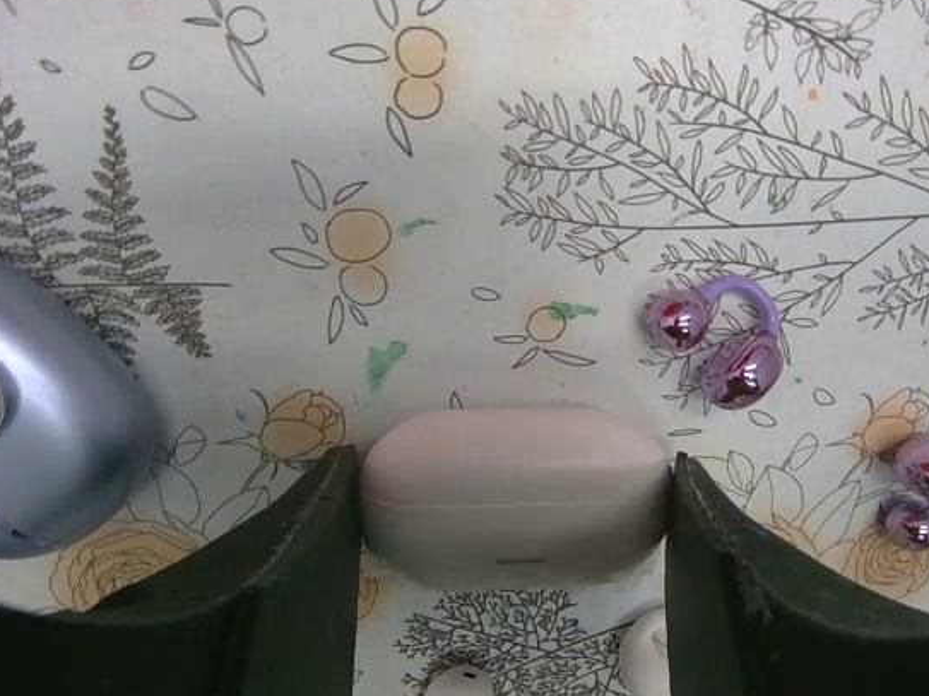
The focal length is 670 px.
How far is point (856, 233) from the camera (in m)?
0.146
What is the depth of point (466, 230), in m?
0.137
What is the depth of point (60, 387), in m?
0.117
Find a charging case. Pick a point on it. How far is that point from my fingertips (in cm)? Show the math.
Where the fingertips would meet: at (517, 472), depth: about 14.9 cm
Charging case: at (481, 500), depth: about 12.6 cm
Ahead = object depth - fingertip depth = 12.6 - 14.9 = -2.3 cm
Right of the fingertips: about -0.7 cm
Down from the fingertips: about 0.2 cm
Straight-line distance = sqrt(ahead^2 + right^2 + down^2) = sqrt((-2.3)^2 + (-0.7)^2 + 0.2^2) = 2.4 cm
